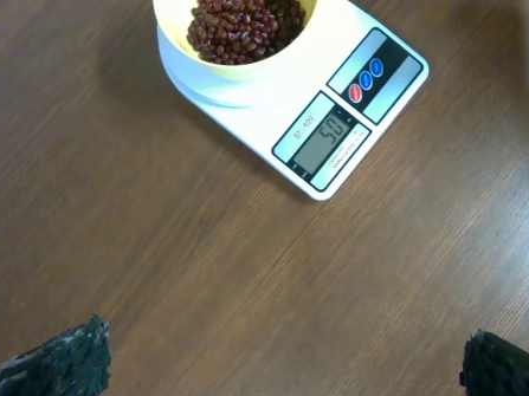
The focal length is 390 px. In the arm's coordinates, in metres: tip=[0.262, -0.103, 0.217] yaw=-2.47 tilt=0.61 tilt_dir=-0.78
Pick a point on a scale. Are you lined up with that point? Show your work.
Scale: at (335, 130)
Where the gripper would land, going straight down: (313, 295)
Offset right in the picture ≈ 0.019 m
Offset up in the picture ≈ 0.136 m
Picture right, in the arm's axes = (cos(yaw), sin(yaw)) = (cos(-2.47), sin(-2.47)) = (-0.783, -0.622)
Picture up, in the arm's axes = (-sin(yaw), cos(yaw)) = (0.622, -0.783)
Move = offset right · picture right + offset up · picture up = 0.019 · (-0.783, -0.622) + 0.136 · (0.622, -0.783) = (0.070, -0.118) m
Target = tip + move = (0.262, -0.103) + (0.070, -0.118) = (0.332, -0.221) m
Length of the move = √(0.070² + (-0.118)²) = 0.137 m
Lined up (within 0.02 m)? 0.137 ≥ 0.02, so no
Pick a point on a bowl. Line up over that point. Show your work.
Bowl: at (233, 71)
Where the gripper would land, going straight down: (313, 295)
Offset right in the picture ≈ -0.054 m
Offset up in the picture ≈ 0.158 m
Picture right, in the arm's axes = (cos(yaw), sin(yaw)) = (cos(-2.47), sin(-2.47)) = (-0.783, -0.622)
Picture up, in the arm's axes = (-sin(yaw), cos(yaw)) = (0.622, -0.783)
Move = offset right · picture right + offset up · picture up = -0.054 · (-0.783, -0.622) + 0.158 · (0.622, -0.783) = (0.141, -0.090) m
Target = tip + move = (0.262, -0.103) + (0.141, -0.090) = (0.403, -0.193) m
Length of the move = √(0.141² + (-0.090)²) = 0.167 m
Lined up already (within 0.02 m)? 0.167 ≥ 0.02, so no
